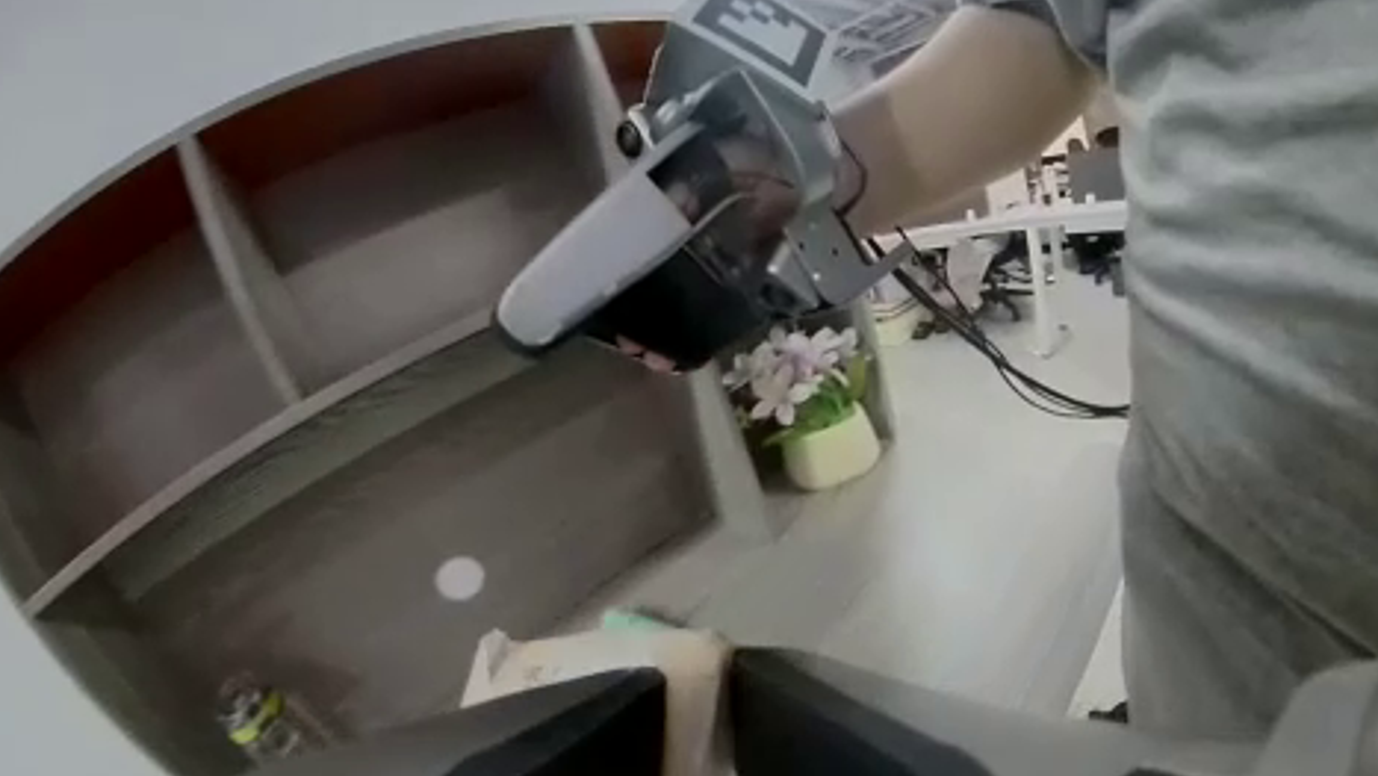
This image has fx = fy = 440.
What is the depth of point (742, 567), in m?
0.464
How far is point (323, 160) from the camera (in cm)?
30.7
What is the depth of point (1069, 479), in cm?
36.6
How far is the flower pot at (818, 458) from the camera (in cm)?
56.1
